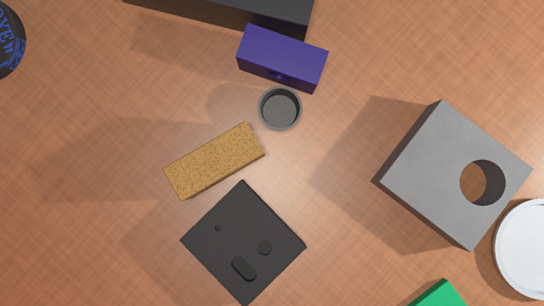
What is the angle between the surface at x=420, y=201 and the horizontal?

Approx. 0 deg.

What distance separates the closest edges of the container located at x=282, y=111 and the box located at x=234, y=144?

Approx. 11 mm.

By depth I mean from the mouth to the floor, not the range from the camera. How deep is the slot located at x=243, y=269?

Approx. 12 mm.

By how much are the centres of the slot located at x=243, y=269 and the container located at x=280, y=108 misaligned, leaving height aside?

Approx. 131 mm.

